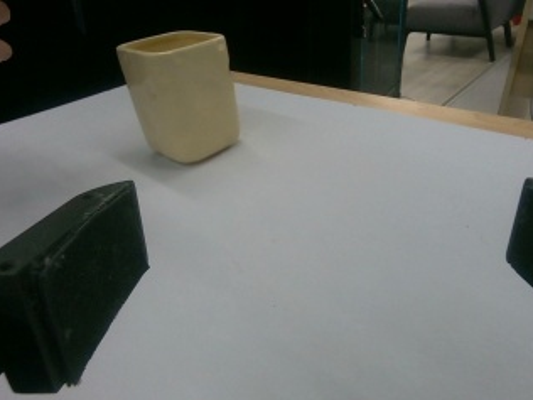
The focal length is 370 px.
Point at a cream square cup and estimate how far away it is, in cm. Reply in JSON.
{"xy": [181, 95], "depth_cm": 33.0}
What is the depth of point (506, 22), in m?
3.242
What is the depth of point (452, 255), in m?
0.243
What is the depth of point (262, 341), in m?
0.201
